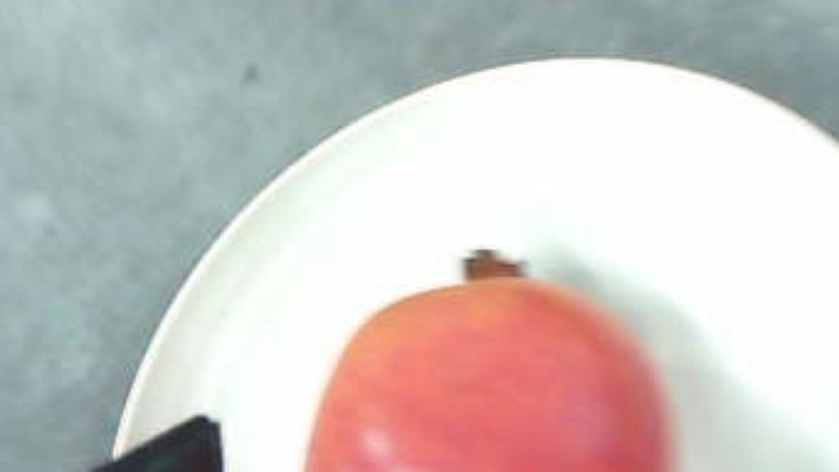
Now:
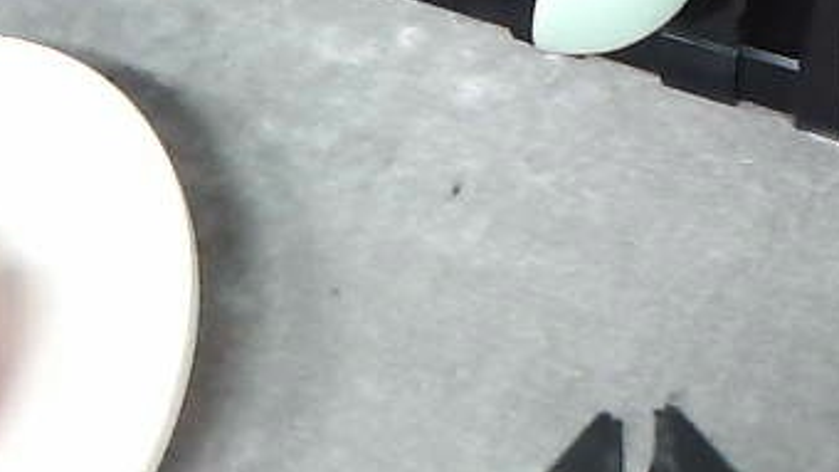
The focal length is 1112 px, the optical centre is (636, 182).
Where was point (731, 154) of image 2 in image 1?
out of view
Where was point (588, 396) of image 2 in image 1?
out of view
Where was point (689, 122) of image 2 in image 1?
out of view
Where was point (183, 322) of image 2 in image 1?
out of view
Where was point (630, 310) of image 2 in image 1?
out of view
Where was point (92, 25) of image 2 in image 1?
out of view
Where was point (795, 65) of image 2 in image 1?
out of view
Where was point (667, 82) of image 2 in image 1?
out of view
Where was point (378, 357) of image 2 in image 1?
out of view
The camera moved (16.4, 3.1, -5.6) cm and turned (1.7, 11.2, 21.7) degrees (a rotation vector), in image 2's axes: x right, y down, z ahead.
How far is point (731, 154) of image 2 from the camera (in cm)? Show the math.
Match in image 1: out of view, so can't triangulate
Depth by eye ≈ 30.9 cm
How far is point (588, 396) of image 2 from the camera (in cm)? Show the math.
Match in image 1: out of view, so can't triangulate
Depth by eye ≈ 28.7 cm
